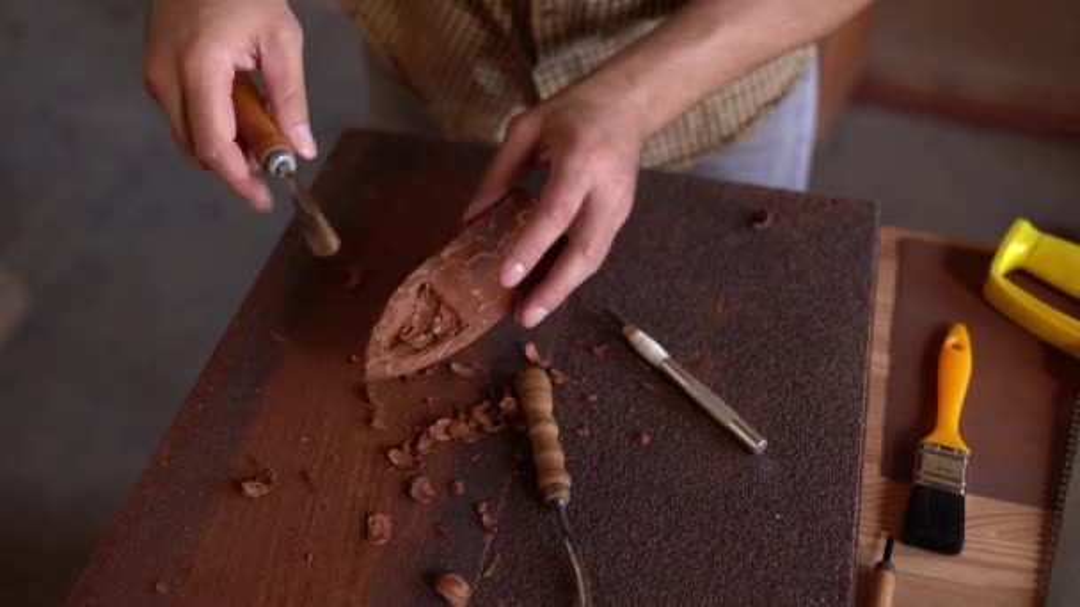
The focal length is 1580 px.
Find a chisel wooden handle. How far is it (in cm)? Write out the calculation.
Pixel: (544, 435)
Endpoints: (530, 368), (558, 499)
Apparent size = sqrt((558 - 530)^2 + (499 - 368)^2) = 134 px
True size: about 9.7 cm
Depth = focal length * true size / apparent size = 1580 * 9.7 / 134 = 114.4 cm
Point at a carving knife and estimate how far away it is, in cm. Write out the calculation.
Pixel: (279, 164)
Endpoints: (233, 80), (331, 254)
Apparent size = sqrt((331 - 233)^2 + (254 - 80)^2) = 200 px
True size: about 14.7 cm
Depth = focal length * true size / apparent size = 1580 * 14.7 / 200 = 116.1 cm
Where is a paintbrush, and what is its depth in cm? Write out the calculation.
Pixel: (944, 458)
Endpoints: (931, 549), (960, 323)
Apparent size = sqrt((960 - 931)^2 + (549 - 323)^2) = 228 px
True size: about 16.8 cm
Depth = focal length * true size / apparent size = 1580 * 16.8 / 228 = 116.4 cm
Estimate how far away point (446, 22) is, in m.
1.36
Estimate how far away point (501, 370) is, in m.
1.21
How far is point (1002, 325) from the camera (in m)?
1.27
